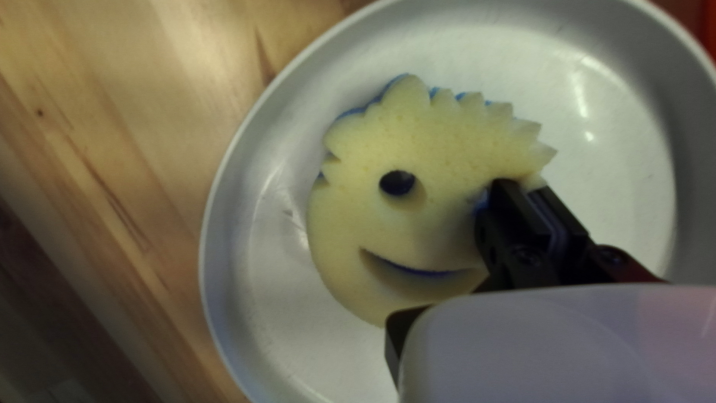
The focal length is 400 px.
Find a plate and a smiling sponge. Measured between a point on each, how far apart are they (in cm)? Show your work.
Plate: pixel (600, 70), depth ≈ 17.3 cm
Smiling sponge: pixel (421, 147), depth ≈ 14.4 cm
Gap in the image plane ≈ 9.1 cm
Depth gap = 17.3 - 14.4 = 2.9 cm
Distance = sqrt(gap in the image plane^2 + depth gap^2) = sqrt(9.1^2 + 2.9^2) = 9.6 cm
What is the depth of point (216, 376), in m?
0.230
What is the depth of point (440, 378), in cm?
6.5
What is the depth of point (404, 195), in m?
0.163
